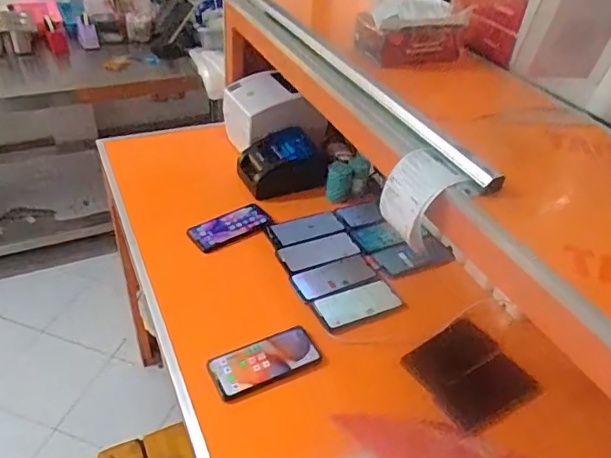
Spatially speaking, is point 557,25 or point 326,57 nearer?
point 557,25

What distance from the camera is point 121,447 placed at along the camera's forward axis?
114.0cm

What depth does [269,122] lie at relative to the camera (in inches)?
48.52

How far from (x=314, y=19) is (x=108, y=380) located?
1.361 meters

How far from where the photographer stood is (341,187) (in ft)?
3.822

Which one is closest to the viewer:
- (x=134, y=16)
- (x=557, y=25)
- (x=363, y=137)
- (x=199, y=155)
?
(x=557, y=25)

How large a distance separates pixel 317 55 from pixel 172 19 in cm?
115.3

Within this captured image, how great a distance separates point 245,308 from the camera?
5.876 ft

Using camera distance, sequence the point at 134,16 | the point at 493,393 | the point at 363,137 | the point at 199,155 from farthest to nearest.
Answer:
the point at 134,16 → the point at 199,155 → the point at 363,137 → the point at 493,393

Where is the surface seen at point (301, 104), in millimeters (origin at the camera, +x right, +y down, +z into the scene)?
(-8, -290, 1215)

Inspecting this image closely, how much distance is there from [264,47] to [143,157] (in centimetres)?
47.6

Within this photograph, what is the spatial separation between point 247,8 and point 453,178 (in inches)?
28.44

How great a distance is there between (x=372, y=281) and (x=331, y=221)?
0.632 ft

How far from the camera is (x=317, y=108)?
3.982ft

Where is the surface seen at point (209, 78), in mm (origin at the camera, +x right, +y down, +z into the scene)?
(-357, -562, 1944)

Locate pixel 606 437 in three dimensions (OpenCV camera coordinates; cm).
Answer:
(50.4, 34.9, 87.1)

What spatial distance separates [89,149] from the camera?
244.8 cm

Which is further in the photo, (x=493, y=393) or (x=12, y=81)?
(x=12, y=81)

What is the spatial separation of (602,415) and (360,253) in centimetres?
50.0

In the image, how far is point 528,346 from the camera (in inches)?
37.52

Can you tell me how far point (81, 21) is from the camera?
1.845m

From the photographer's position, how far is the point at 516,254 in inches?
22.67

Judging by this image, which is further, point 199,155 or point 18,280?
point 18,280
